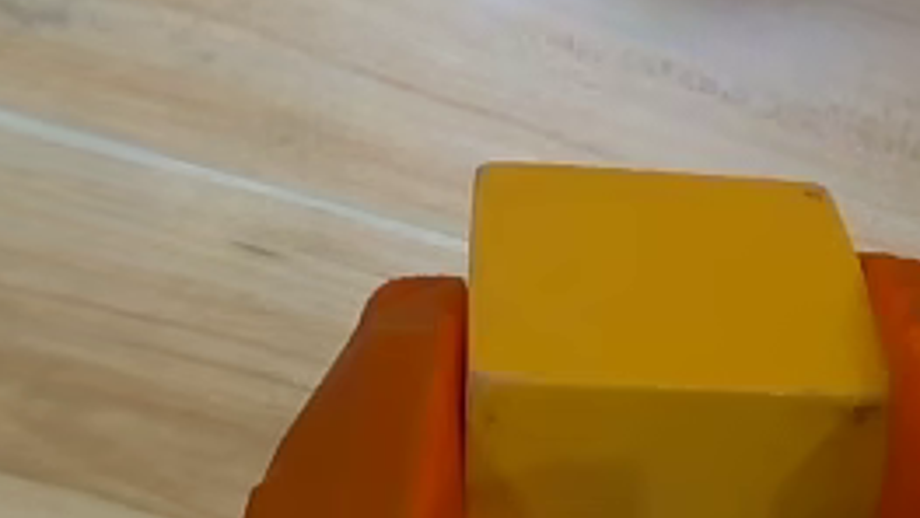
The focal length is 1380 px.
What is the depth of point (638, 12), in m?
0.238
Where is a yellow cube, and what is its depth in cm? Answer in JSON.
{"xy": [676, 351], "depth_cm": 12.5}
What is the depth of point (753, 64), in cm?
24.0
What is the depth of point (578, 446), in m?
0.125
